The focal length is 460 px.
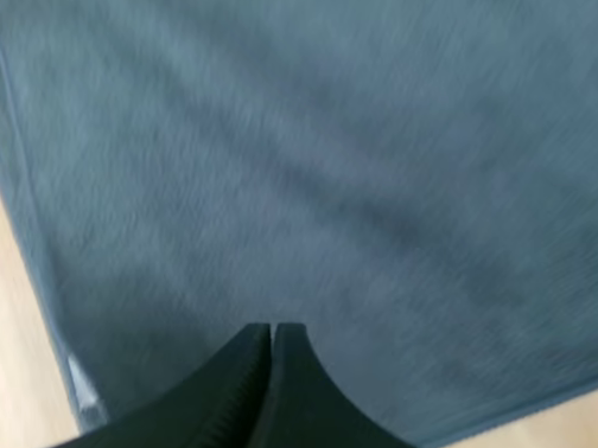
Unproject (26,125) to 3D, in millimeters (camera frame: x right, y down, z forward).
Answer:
(-118, -43, 205)

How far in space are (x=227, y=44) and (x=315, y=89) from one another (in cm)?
4.2

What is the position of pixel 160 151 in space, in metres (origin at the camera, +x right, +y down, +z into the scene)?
(-0.058, -0.031, 0.196)

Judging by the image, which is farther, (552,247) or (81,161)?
(81,161)

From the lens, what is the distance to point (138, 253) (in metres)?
0.194

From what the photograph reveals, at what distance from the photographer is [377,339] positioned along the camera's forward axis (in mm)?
181

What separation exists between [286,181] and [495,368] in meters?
0.110

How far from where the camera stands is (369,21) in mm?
187

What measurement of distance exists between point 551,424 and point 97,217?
0.660 feet

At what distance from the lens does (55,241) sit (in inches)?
7.87

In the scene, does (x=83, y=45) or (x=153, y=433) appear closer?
(x=153, y=433)

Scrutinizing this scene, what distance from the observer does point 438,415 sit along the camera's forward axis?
17.7 centimetres

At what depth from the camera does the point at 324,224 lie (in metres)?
0.186

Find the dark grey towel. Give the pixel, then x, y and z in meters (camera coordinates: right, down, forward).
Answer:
(351, 158), at (0.021, -0.027, 0.186)

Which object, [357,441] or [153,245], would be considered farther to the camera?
[153,245]

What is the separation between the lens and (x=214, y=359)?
0.330 ft

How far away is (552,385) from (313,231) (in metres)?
0.111

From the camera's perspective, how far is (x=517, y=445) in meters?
0.174
